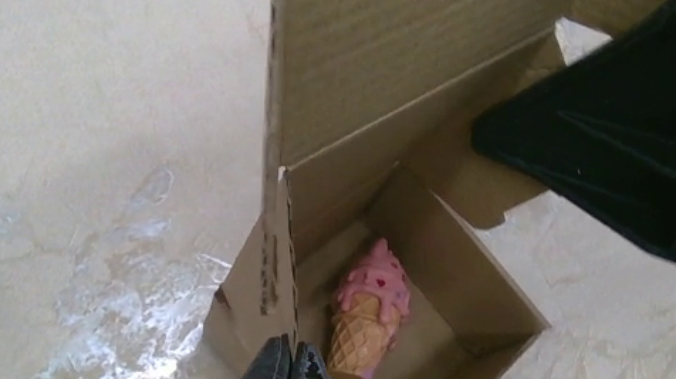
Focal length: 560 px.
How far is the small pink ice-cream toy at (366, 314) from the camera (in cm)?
25.5
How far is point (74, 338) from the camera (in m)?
0.247
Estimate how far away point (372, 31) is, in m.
0.110
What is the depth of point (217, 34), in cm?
32.0
